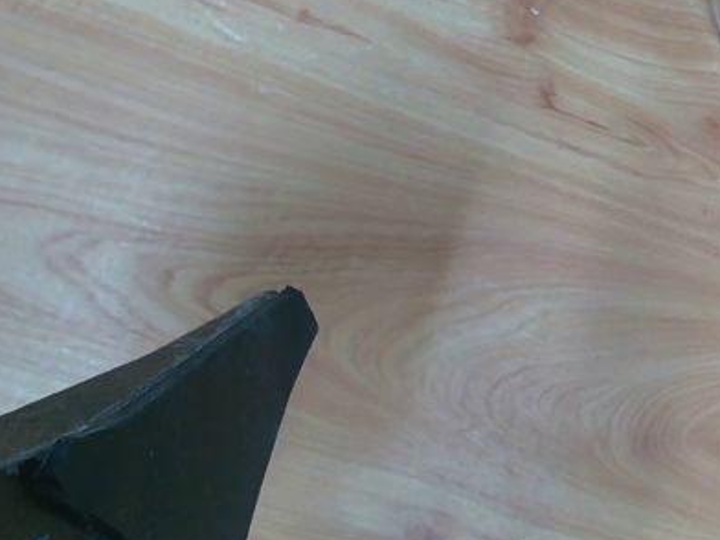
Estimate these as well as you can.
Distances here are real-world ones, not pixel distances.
* **point (x=248, y=123) → point (x=215, y=346) length:** 12.2 centimetres.
* **point (x=660, y=405) camera range:** 25.0 centimetres.
* **point (x=215, y=346)/point (x=476, y=215) closer to camera:** Point (x=215, y=346).
* **point (x=37, y=87) depth estimate:** 22.3 centimetres.
* **d(point (x=37, y=87), point (x=682, y=83)):** 19.0 centimetres.
* **distance camera to point (x=682, y=83):** 24.6 centimetres.
* **camera range to point (x=135, y=298):** 22.8 centimetres.
